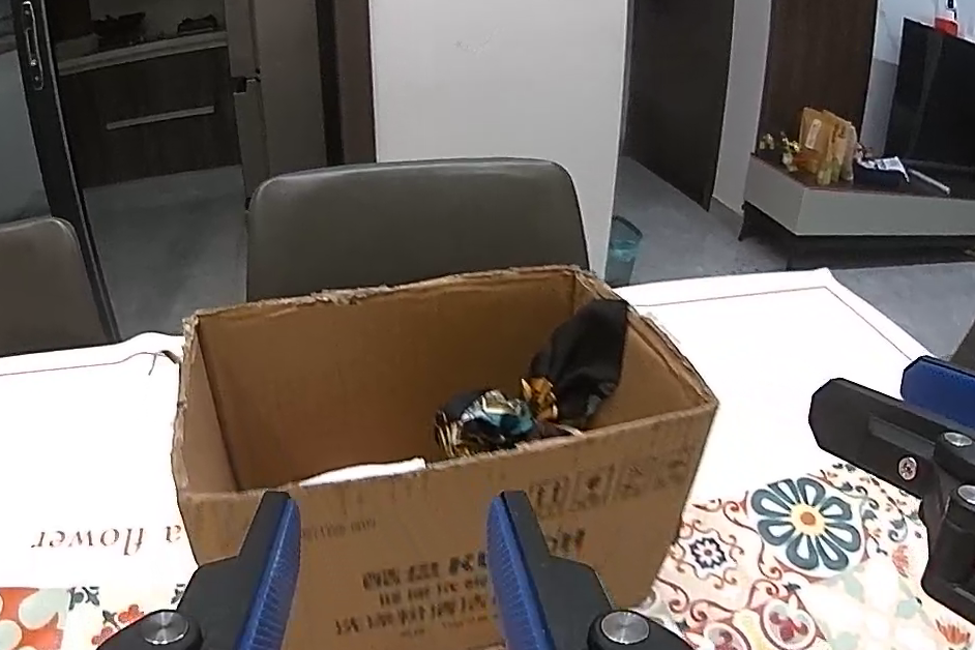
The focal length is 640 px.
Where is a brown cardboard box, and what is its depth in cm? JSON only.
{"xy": [294, 388], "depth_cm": 36.9}
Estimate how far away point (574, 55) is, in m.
1.276
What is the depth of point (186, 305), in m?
2.140
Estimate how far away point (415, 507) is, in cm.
23.9
